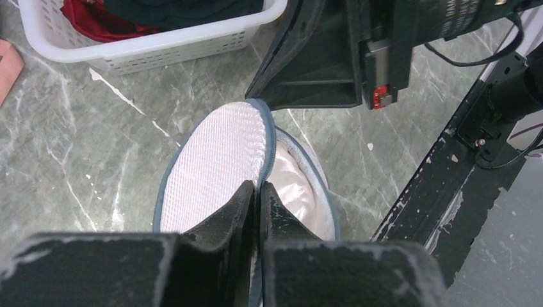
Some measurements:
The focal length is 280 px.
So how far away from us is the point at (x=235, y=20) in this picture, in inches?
11.4 in.

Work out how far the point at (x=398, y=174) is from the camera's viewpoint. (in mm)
385 mm.

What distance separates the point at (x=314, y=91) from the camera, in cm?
18.5 cm.

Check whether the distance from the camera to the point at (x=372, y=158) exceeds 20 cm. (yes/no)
Yes.

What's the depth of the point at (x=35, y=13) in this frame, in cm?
26.5 cm.

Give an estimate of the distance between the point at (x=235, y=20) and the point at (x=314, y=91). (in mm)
159 mm.

